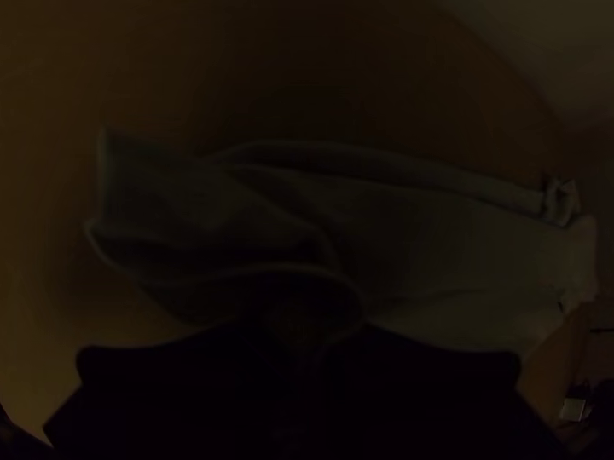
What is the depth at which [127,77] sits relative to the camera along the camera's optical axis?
98 millimetres

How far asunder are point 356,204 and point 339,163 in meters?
0.021

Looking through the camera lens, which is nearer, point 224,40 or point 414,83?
point 224,40

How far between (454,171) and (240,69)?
13.6 cm

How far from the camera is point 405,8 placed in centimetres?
21.1

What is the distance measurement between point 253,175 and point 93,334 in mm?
88

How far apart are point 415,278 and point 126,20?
214 mm

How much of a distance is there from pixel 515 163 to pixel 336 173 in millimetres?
250

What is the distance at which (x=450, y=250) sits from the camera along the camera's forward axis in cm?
16.8

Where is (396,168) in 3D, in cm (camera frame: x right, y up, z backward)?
(4.7, 3.2, -14.8)

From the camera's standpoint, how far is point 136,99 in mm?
100

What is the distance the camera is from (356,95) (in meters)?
0.155

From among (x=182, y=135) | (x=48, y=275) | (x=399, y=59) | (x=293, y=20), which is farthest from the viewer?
(x=399, y=59)

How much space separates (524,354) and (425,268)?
0.175 m

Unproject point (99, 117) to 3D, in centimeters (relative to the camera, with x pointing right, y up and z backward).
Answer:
(-8.4, 4.6, -9.2)

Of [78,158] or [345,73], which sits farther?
[345,73]

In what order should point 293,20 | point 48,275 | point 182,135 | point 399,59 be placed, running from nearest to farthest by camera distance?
1. point 48,275
2. point 182,135
3. point 293,20
4. point 399,59

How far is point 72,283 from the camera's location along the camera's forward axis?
0.273ft

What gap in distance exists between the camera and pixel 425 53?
205mm

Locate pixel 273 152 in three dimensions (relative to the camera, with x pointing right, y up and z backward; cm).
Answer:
(-1.4, 3.2, -12.0)

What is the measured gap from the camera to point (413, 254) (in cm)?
15.9

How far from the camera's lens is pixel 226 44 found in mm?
121

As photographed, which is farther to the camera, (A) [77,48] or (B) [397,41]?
(B) [397,41]
